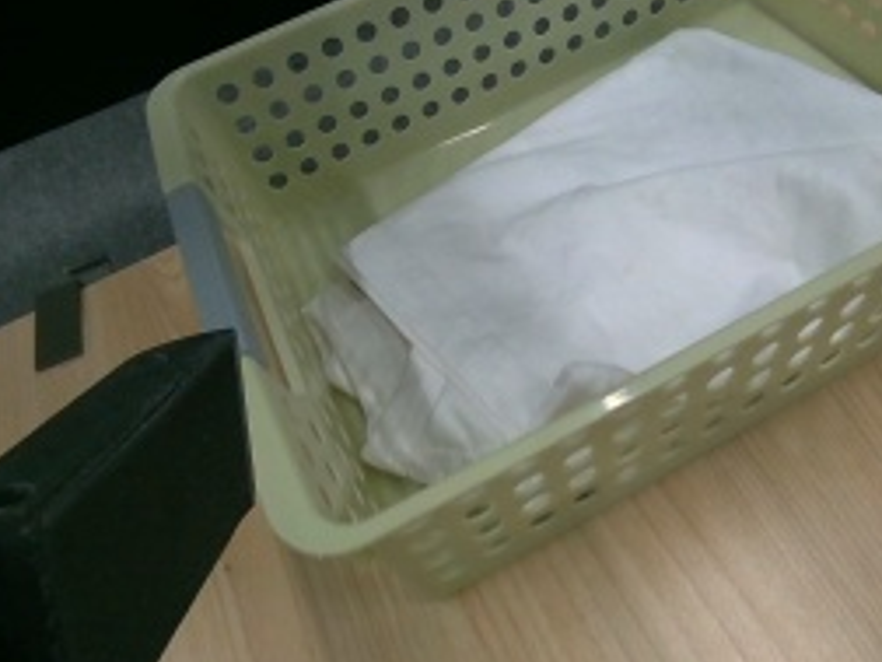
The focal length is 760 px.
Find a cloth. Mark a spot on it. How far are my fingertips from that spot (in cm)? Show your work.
Where the fingertips would meet: at (583, 352), depth ≈ 11.2 cm
Cloth: at (722, 169), depth ≈ 28.5 cm
Forward = object depth - fingertip depth = 28.5 - 11.2 = 17.3 cm
Right of the fingertips ≈ 6.6 cm
Down from the fingertips ≈ -5.8 cm
Straight-line distance = sqrt(forward^2 + right^2 + down^2) = sqrt(17.3^2 + 6.6^2 + (-5.8)^2) = 19.4 cm
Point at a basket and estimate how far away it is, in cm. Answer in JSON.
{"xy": [309, 124], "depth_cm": 31.9}
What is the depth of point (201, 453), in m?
0.081
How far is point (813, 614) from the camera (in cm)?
22.0
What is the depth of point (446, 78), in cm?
33.4
